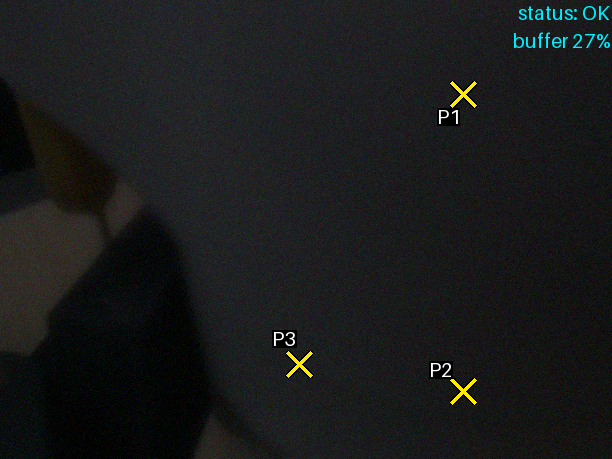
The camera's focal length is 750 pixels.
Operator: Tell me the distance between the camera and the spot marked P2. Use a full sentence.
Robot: The distance between the lens and the spot marked P2 is 63 mm.
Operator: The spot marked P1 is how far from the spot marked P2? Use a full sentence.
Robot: The 3D distance between the spot marked P2 and the spot marked P1 comes to 29 mm.
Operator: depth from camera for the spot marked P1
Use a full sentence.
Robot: The camera depth at the spot marked P1 is 46 mm.
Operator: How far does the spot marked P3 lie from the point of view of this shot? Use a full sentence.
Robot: In camera coordinates, the spot marked P3 has a depth of 69 mm.
